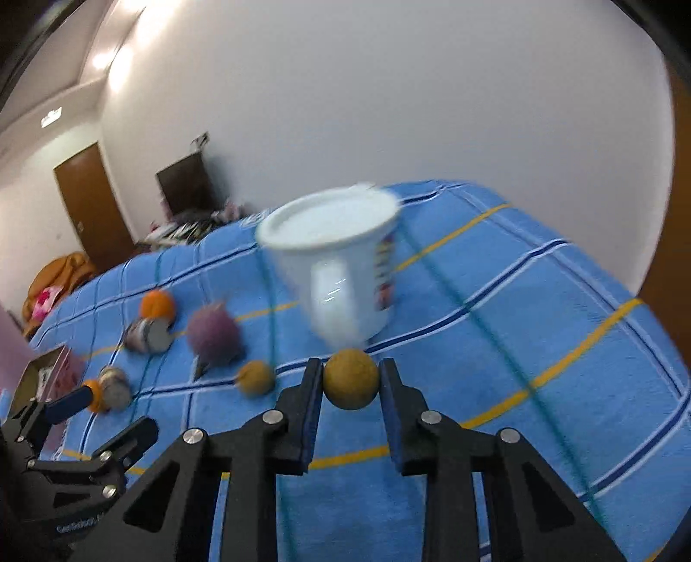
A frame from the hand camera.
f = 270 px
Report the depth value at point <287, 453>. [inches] Roughly 2.5 in
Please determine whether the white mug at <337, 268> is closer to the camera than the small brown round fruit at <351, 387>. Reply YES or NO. NO
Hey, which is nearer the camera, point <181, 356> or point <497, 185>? Point <181, 356>
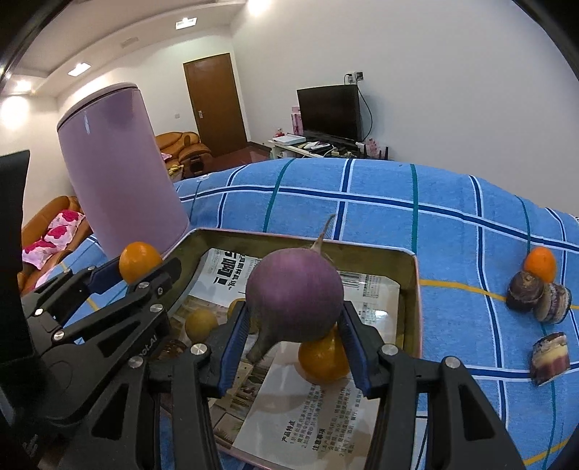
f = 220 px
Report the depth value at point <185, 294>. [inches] Roughly 7.8 in
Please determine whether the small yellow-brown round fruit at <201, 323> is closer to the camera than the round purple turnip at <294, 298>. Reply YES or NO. NO
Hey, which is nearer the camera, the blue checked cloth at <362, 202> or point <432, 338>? Point <432, 338>
